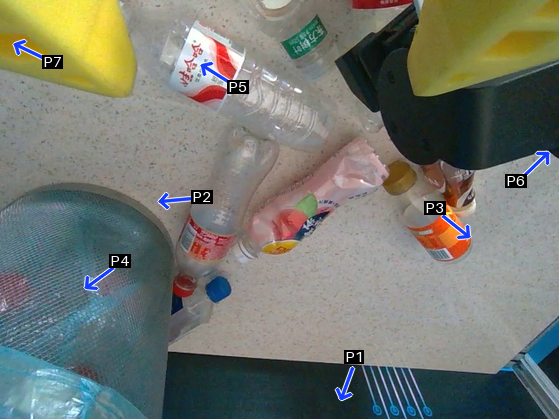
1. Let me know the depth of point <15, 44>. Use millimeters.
~70mm
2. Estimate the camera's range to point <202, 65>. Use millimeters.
~284mm
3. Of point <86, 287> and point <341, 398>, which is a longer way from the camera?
Point <341, 398>
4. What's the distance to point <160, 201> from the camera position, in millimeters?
~419mm
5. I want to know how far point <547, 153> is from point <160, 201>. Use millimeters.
~511mm
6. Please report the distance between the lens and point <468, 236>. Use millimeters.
~453mm
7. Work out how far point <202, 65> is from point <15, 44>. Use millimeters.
~229mm
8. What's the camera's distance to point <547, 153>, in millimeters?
~454mm
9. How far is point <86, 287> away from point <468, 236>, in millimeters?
~448mm
